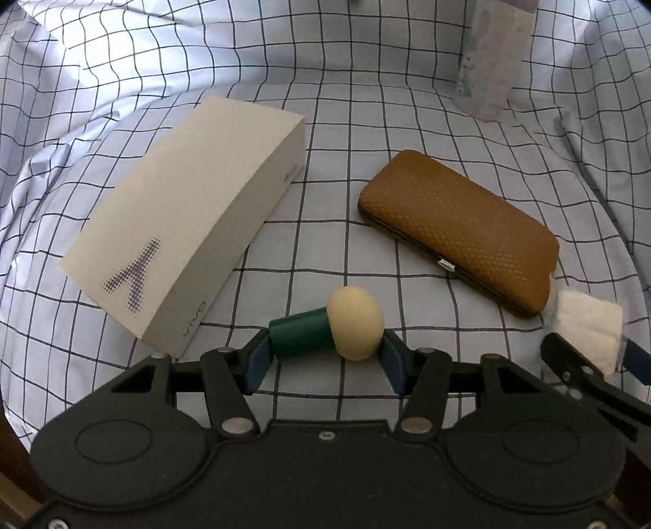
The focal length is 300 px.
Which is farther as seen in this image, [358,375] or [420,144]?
[420,144]

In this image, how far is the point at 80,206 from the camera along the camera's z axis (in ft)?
0.72

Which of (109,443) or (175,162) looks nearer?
(109,443)

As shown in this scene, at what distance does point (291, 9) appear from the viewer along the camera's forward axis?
0.25 meters

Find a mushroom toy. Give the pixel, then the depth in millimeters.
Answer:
[328, 330], 141 millimeters

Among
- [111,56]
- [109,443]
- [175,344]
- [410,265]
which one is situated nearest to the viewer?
[109,443]

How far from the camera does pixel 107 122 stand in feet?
0.90

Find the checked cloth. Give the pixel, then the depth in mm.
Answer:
(366, 102), 291 mm

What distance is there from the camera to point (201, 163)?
0.17 meters

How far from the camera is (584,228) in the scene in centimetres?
20.6

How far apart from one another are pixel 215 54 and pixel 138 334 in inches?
13.09

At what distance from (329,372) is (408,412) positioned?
0.10m

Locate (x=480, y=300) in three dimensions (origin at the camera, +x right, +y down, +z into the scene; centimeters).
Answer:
(9.8, 2.3, 17.9)

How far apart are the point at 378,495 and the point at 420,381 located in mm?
43

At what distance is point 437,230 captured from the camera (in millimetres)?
189

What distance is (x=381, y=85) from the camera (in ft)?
1.02

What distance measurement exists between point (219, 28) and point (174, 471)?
39.2 centimetres

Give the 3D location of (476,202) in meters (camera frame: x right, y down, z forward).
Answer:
(0.108, -0.046, 0.200)

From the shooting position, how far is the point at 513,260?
17.7cm
